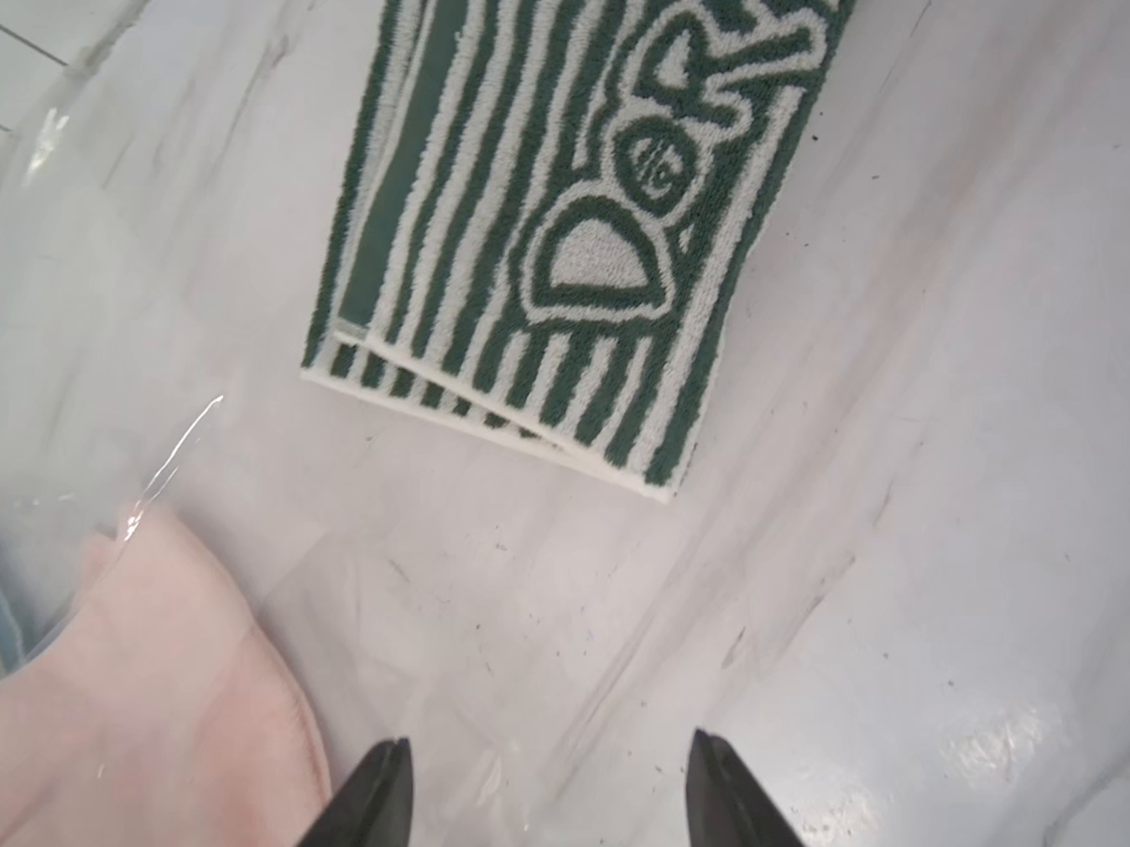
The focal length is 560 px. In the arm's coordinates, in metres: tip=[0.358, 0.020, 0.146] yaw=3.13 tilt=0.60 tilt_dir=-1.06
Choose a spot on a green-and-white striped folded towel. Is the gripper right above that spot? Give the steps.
Green-and-white striped folded towel: at (552, 231)
Where the gripper would land: (664, 603)
Gap right in the picture ≈ -0.042 m
Gap up in the picture ≈ 0.137 m
Picture right, in the arm's axes = (cos(yaw), sin(yaw)) = (cos(3.13), sin(3.13)) = (-1.000, 0.012)
Picture up, in the arm's axes = (-sin(yaw), cos(yaw)) = (-0.012, -1.000)
Move = gap right × picture right + gap up × picture up = -0.042 × (-1.000, 0.012) + 0.137 × (-0.012, -1.000) = (0.040, -0.138) m
Goal = tip + move = (0.358, 0.020) + (0.040, -0.138) = (0.398, -0.118) m
Distance to move = √(0.040² + (-0.138)²) = 0.144 m
Lined up (within 0.02 m)? 0.144 ≥ 0.02, so no
